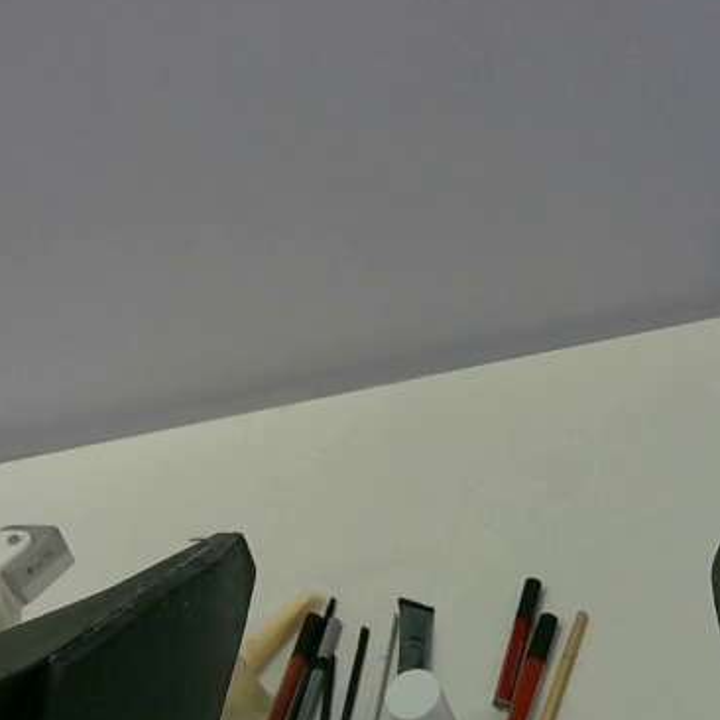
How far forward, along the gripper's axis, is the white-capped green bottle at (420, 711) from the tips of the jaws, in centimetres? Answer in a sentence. In the pointing direction, the distance still to close between the jaws and the white-capped green bottle at (420, 711) is 7.3 cm.
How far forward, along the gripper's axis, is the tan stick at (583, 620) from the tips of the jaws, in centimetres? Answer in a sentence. In the pointing direction, the distance still to close between the jaws and the tan stick at (583, 620) is 18.3 cm.
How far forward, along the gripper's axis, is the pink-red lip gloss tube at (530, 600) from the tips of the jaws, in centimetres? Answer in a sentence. In the pointing direction, the distance still to close between the jaws and the pink-red lip gloss tube at (530, 600) is 20.0 cm.
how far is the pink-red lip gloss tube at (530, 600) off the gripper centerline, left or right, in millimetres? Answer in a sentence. The left/right displacement of the pink-red lip gloss tube at (530, 600) relative to the tool tip is 37 mm to the right.
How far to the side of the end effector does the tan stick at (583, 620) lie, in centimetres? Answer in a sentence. The lateral shift required before the jaws line up with the tan stick at (583, 620) is 7.3 cm to the right.
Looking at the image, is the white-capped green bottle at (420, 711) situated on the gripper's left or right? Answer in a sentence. In this image, the white-capped green bottle at (420, 711) sits on the gripper's left.
